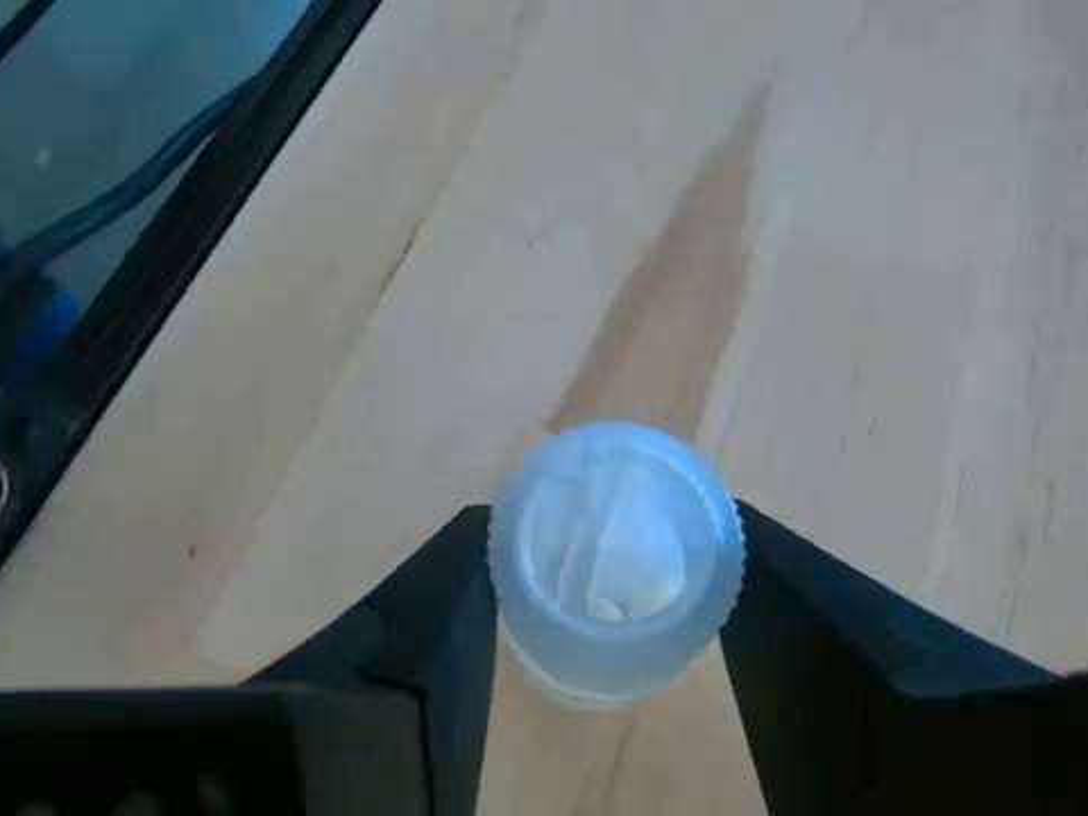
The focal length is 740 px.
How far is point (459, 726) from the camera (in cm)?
7.5
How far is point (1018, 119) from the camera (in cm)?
18.4
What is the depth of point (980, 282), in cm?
16.6
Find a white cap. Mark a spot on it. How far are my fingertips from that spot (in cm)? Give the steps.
Where the fingertips would meet: pixel (609, 536), depth: about 10.9 cm
White cap: pixel (617, 540), depth: about 8.6 cm
Forward = object depth - fingertip depth = 8.6 - 10.9 = -2.3 cm
Right of the fingertips: about -0.1 cm
Down from the fingertips: about -0.3 cm
Straight-line distance = sqrt(forward^2 + right^2 + down^2) = sqrt((-2.3)^2 + (-0.1)^2 + (-0.3)^2) = 2.3 cm
